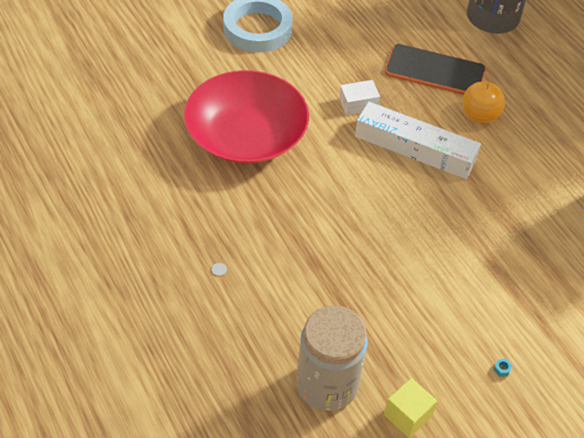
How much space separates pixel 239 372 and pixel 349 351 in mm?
178

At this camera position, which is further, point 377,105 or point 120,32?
point 120,32

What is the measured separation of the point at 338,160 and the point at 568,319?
1.273ft

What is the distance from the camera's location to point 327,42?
1589 mm

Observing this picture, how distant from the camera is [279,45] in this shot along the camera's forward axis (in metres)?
1.573

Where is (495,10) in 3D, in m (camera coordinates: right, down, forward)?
(0.321, -0.328, 1.584)

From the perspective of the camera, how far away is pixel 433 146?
1.415 meters

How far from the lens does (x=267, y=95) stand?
1.486m

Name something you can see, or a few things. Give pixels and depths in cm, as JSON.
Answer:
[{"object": "jar", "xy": [331, 358], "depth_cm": 109.9}, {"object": "box", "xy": [417, 140], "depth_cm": 142.1}]

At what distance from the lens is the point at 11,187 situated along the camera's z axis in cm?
138.1

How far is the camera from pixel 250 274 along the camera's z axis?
51.63 inches

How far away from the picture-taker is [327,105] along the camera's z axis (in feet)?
4.936

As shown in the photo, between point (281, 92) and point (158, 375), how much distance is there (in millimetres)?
480

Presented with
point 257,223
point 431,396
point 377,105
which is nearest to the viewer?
point 431,396

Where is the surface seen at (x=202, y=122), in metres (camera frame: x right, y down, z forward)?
(-0.130, -0.139, 1.450)

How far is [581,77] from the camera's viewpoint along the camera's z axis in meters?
1.567

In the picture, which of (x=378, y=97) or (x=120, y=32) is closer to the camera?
(x=378, y=97)

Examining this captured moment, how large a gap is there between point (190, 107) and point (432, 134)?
0.348m
